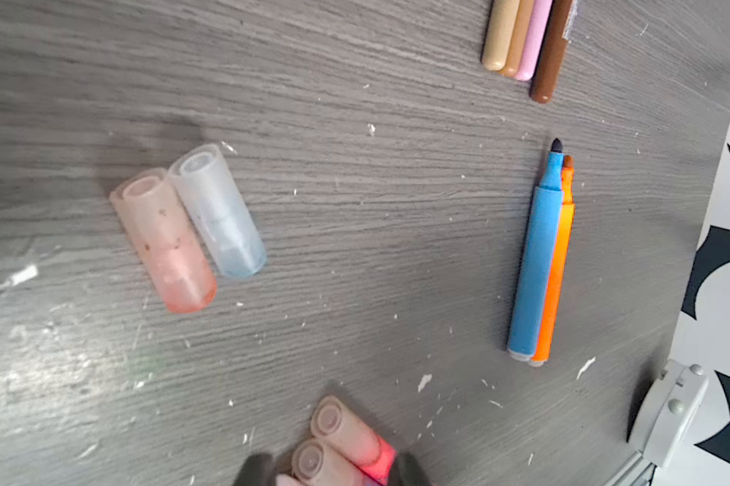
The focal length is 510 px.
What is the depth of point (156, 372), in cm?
15.4
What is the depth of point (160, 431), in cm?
16.0
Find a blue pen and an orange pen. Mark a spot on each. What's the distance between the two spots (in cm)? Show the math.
Blue pen: at (540, 243), depth ≈ 28.9 cm
Orange pen: at (565, 176), depth ≈ 29.2 cm
Difference in the image plane ≈ 3.9 cm
Depth difference = 29.2 − 28.9 = 0.3 cm
Straight-line distance = √(difference in the image plane² + depth difference²) = √(3.9² + 0.3²) = 3.9 cm
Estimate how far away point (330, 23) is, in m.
0.170
